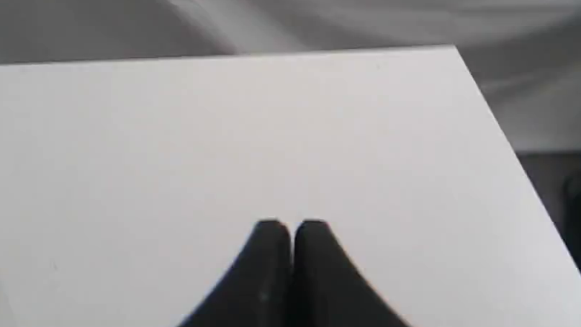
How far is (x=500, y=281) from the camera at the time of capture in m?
0.517

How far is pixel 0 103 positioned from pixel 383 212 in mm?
364

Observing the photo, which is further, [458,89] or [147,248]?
[458,89]

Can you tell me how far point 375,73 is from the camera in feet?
2.233

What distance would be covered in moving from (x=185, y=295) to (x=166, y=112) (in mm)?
201

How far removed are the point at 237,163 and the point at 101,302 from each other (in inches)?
6.61

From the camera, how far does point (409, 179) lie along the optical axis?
0.585m

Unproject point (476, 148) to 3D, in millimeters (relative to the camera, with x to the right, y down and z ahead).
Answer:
(181, -15, 627)

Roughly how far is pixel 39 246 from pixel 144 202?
85mm

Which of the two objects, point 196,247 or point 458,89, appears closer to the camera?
point 196,247

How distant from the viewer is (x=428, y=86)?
691 mm

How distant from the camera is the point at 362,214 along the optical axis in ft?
1.785

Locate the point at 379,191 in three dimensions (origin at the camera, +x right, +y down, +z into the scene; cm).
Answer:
(7.7, 2.5, 56.4)

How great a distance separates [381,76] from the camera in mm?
682

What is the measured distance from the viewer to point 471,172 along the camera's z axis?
0.602 metres

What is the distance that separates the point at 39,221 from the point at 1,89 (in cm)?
17.5

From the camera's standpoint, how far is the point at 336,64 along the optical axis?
681 mm

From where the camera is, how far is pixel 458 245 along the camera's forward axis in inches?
21.15

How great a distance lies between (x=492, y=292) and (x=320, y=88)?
25.5cm

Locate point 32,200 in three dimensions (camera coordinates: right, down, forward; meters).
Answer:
(-0.206, 0.030, 0.519)
